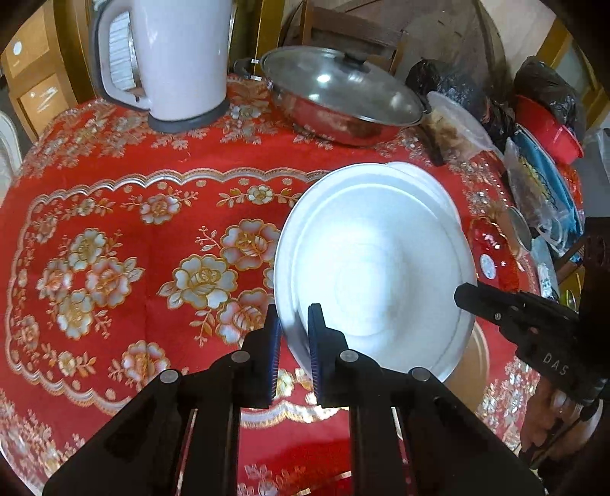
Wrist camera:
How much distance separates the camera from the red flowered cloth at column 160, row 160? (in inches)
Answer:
10.2 in
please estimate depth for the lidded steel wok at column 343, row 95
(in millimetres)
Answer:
355 mm
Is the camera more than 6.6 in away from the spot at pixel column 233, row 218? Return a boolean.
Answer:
True
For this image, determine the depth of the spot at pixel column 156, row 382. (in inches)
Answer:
2.4 in
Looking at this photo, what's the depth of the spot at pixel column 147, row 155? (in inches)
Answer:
10.3 in
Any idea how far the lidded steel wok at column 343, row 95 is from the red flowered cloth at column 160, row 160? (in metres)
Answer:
0.328 m
